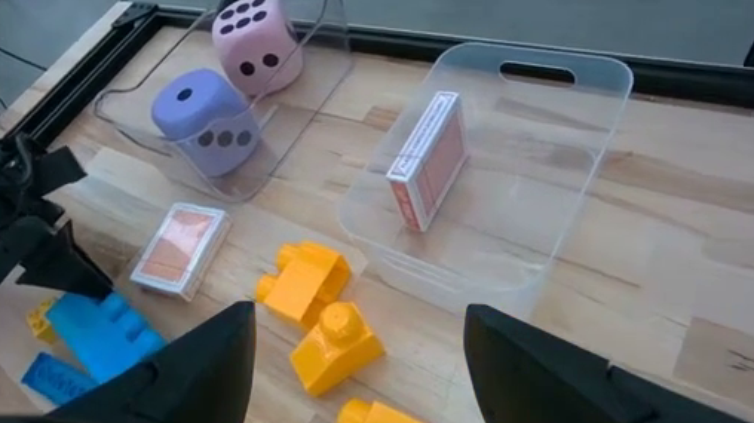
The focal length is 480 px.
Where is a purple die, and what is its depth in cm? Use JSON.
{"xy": [202, 116], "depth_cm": 45.6}
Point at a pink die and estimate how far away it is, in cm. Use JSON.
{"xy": [251, 34], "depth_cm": 50.5}
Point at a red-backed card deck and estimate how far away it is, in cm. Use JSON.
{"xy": [432, 155], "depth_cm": 36.6}
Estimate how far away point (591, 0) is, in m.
1.748
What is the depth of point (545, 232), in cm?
36.5
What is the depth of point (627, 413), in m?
0.060
